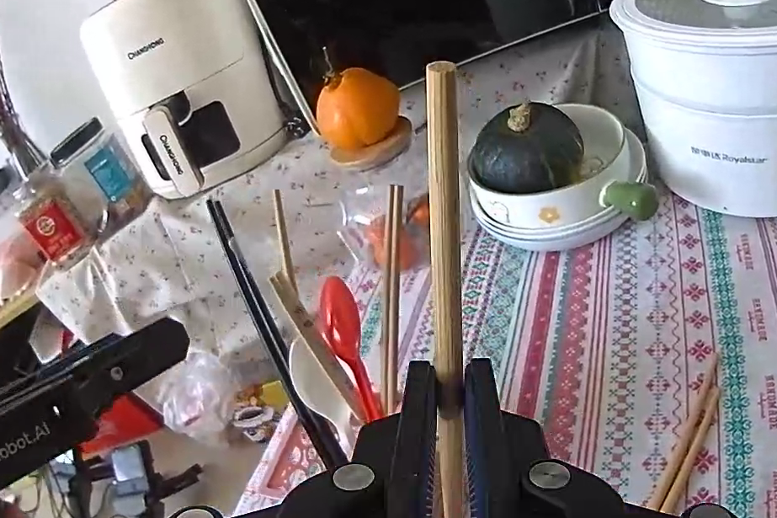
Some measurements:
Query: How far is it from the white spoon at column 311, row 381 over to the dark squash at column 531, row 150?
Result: 0.262 meters
